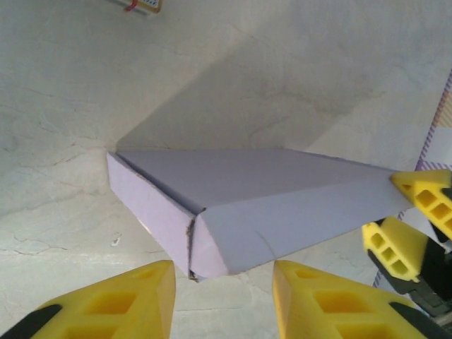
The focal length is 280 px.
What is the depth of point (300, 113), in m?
0.338
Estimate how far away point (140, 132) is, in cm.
22.8
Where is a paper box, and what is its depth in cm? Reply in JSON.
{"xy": [229, 211], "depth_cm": 11.3}
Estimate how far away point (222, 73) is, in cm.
26.1
